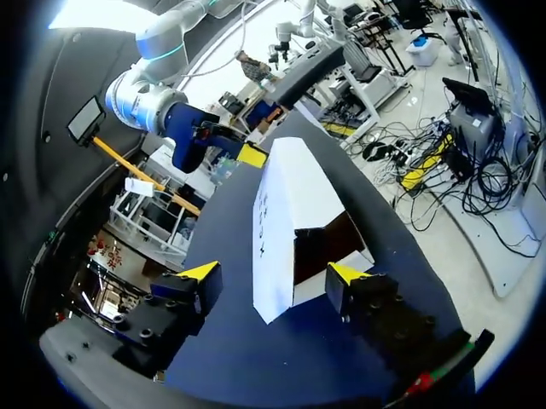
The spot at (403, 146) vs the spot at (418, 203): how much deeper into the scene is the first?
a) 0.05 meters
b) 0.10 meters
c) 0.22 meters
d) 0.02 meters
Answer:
c)
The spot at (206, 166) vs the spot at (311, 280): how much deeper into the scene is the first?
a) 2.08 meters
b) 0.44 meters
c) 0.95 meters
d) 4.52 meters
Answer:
d)
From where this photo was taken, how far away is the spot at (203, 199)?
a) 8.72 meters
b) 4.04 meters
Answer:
b)
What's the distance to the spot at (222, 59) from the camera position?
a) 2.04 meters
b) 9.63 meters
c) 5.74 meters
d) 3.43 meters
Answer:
d)
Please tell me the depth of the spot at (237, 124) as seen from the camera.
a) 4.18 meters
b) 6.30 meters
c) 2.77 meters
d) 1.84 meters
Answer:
a)
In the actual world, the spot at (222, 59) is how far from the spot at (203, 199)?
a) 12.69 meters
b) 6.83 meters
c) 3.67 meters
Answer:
c)
